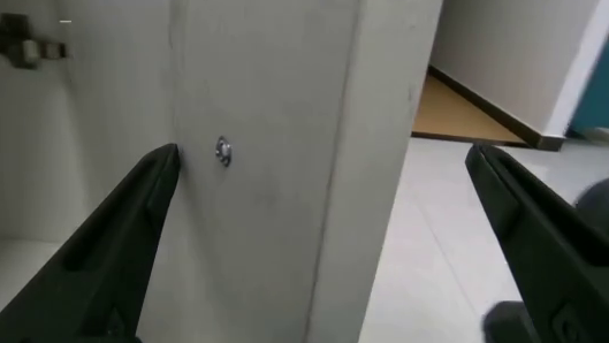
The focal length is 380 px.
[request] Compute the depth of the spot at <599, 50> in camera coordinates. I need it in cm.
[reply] 210.3
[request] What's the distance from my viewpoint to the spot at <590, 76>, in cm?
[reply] 217.4
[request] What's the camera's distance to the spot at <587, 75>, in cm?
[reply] 216.8
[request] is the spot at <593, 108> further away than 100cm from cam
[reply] Yes
